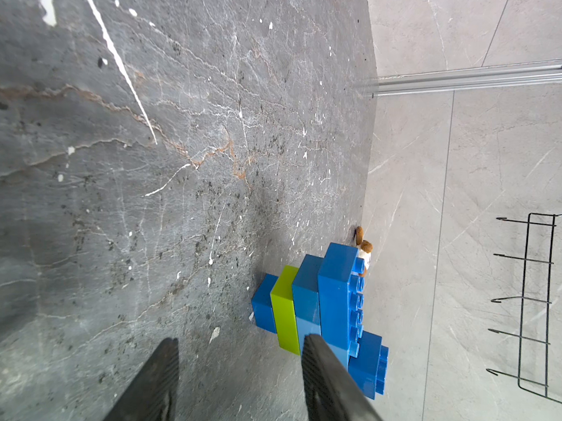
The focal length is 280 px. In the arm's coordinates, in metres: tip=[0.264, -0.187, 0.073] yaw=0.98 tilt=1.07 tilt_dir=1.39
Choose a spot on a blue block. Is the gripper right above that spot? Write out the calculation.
Blue block: at (326, 300)
Spot straight below the gripper: (127, 309)
Offset right in the picture ≈ 0.105 m
Offset up in the picture ≈ -0.024 m, ignoring height (the point only appears above the landing spot because of the viewpoint)
Picture right, in the arm's axes = (cos(yaw), sin(yaw)) = (cos(0.98), sin(0.98)) = (0.557, 0.830)
Picture up, in the arm's axes = (-sin(yaw), cos(yaw)) = (-0.830, 0.557)
Move = offset right × picture right + offset up × picture up = 0.105 × (0.557, 0.830) + (-0.024) × (-0.830, 0.557) = (0.078, 0.074) m
New position = tip + move = (0.264, -0.187) + (0.078, 0.074) = (0.342, -0.113) m
Length of the move = √(0.078² + 0.074²) = 0.108 m
Lined up (within 0.02 m)? 0.108 ≥ 0.02, so no
